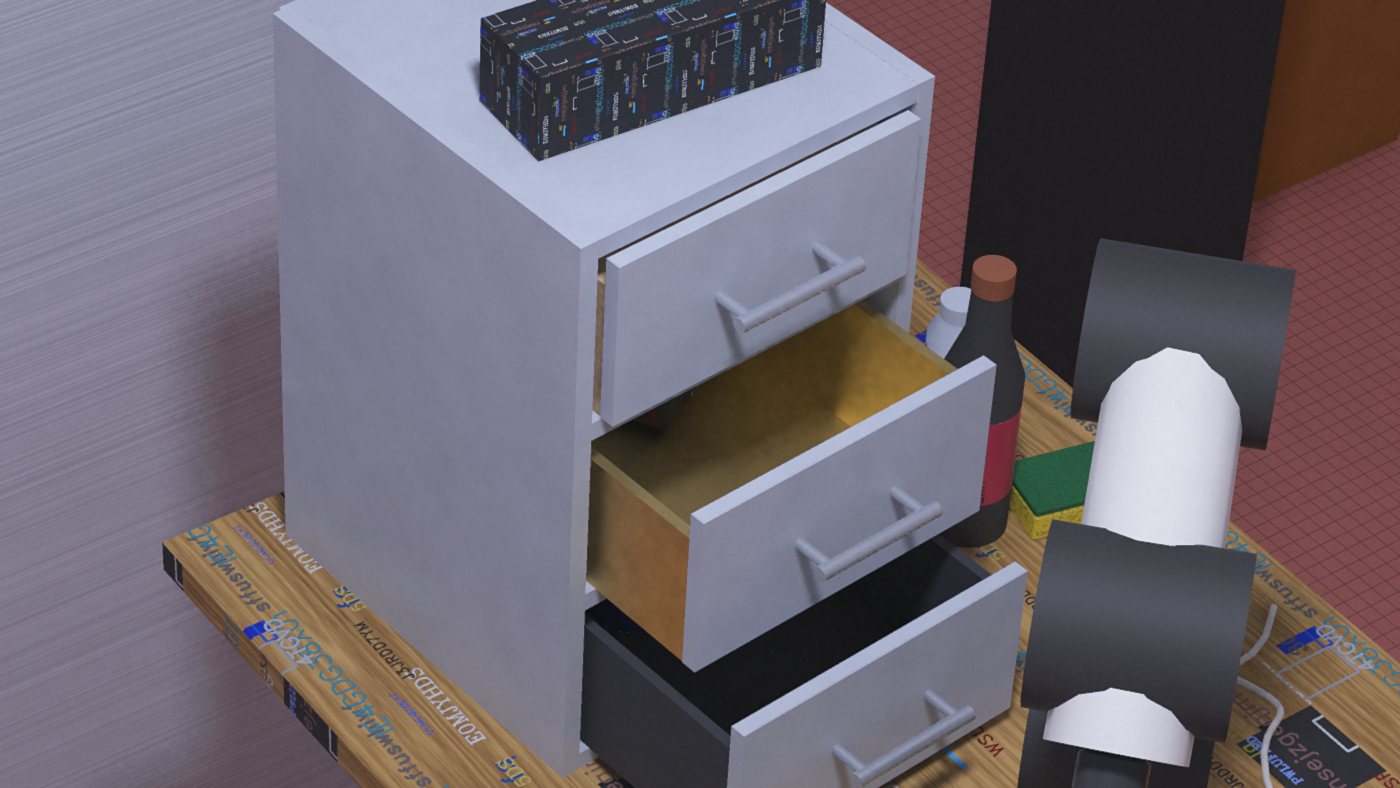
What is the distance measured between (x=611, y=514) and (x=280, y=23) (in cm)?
37.9

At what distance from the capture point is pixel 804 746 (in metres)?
2.653

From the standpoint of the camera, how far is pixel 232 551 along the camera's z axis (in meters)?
2.917

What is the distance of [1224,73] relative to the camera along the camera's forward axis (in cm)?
414.1

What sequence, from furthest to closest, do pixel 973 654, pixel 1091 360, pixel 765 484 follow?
pixel 973 654, pixel 765 484, pixel 1091 360

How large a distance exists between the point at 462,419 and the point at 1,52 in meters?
0.546

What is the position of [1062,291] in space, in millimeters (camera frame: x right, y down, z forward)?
(371, -105, 4230)

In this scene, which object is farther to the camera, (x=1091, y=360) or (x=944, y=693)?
(x=944, y=693)

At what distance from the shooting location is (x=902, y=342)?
2716 millimetres

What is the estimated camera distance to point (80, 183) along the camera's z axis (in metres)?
3.109

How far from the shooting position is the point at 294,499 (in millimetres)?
2900

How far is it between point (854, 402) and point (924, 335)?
14.22 inches

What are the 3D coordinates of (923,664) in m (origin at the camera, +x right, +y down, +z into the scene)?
(0.146, 0.177, 2.700)

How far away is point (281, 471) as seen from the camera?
134.85 inches

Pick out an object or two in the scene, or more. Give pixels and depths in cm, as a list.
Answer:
- box [633,62]: 253.2 cm

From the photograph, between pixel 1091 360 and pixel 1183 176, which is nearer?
pixel 1091 360

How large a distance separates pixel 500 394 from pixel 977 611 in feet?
1.157

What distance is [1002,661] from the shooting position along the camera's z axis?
2.768 m
